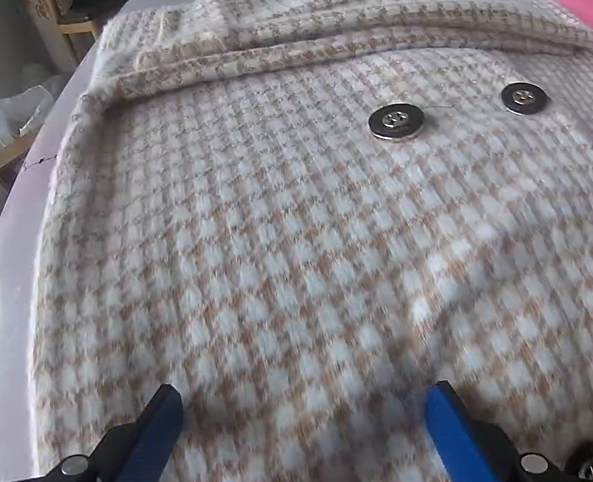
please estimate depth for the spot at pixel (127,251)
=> 15.0 cm
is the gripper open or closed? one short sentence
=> the gripper is open.
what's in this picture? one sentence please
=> a cream and tan checked garment with dark, silver-rimmed buttons is spread out on a pale surface, with two blue-and-black gripper fingers at the bottom edge.
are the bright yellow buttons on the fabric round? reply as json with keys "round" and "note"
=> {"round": true, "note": "the buttons are round, but they're dark with silvery rims and centers, not bright yellow"}
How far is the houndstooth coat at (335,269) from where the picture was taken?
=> 13.4 cm
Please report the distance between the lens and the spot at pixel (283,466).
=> 9.6 cm
